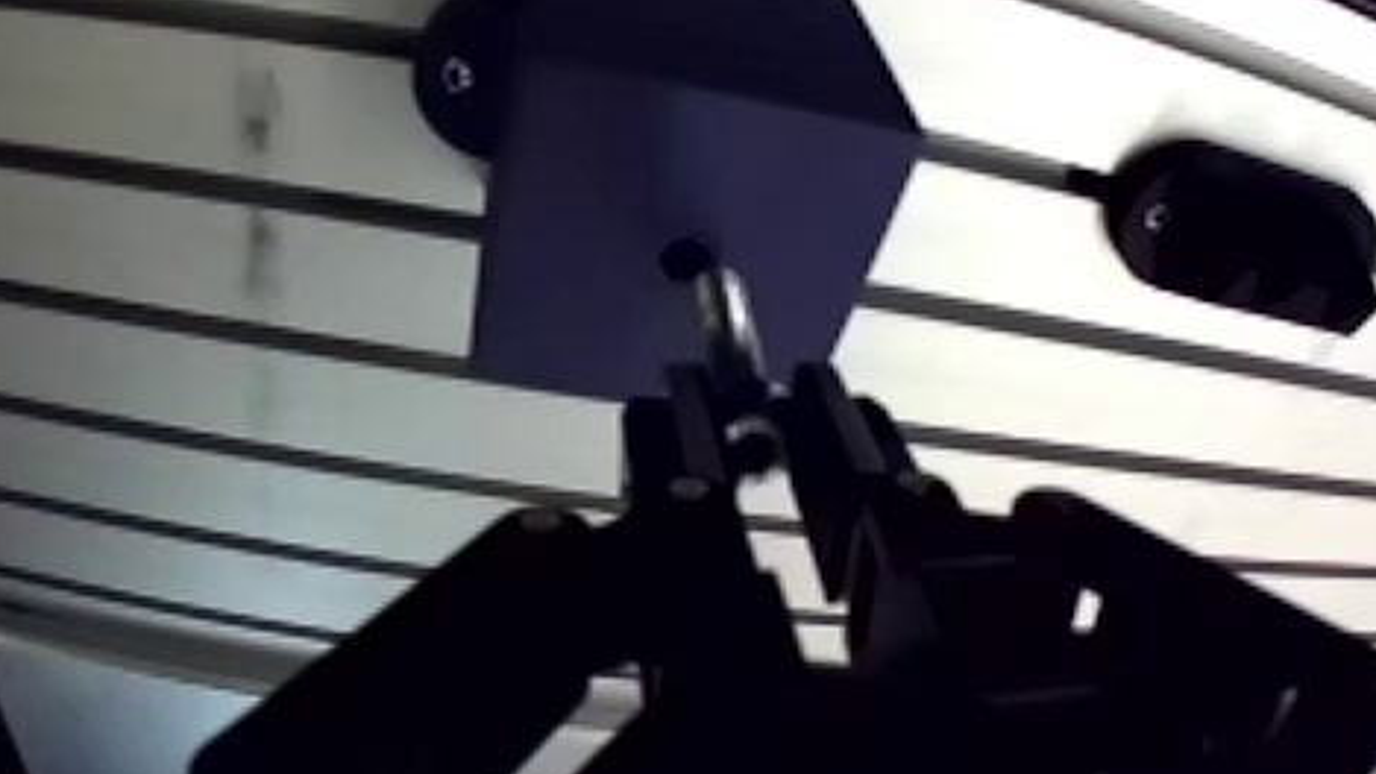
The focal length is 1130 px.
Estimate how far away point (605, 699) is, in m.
0.44
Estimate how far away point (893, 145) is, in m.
0.20
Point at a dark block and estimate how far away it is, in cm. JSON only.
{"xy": [711, 127], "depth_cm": 19.9}
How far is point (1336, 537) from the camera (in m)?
0.38
